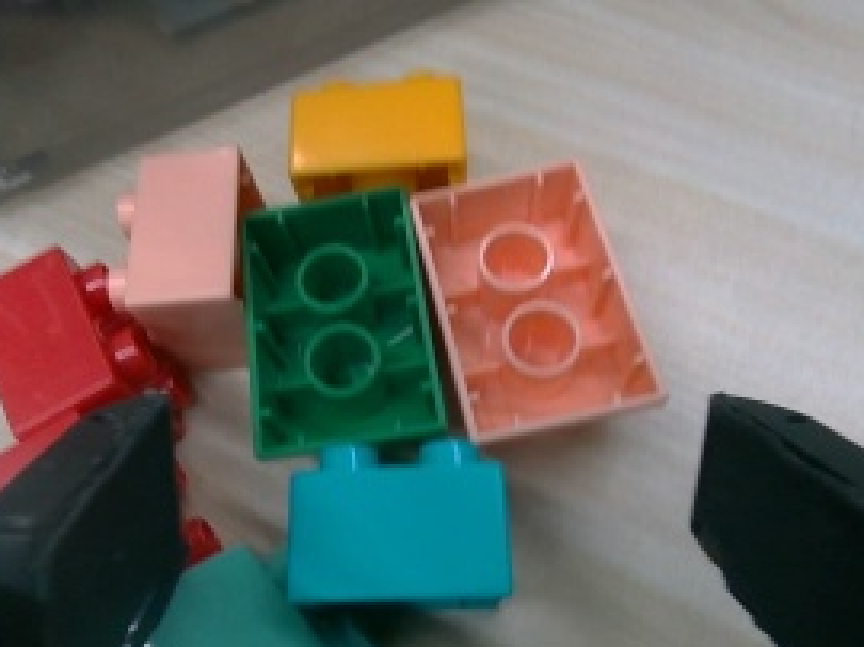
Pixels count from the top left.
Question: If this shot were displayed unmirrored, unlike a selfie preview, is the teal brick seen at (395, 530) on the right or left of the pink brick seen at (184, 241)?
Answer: right

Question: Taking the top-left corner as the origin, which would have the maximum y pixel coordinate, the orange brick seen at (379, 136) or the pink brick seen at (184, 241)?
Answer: the pink brick

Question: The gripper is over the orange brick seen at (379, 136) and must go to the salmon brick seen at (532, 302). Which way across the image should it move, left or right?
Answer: right

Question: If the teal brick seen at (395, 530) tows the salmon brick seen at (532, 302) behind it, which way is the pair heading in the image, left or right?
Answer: left

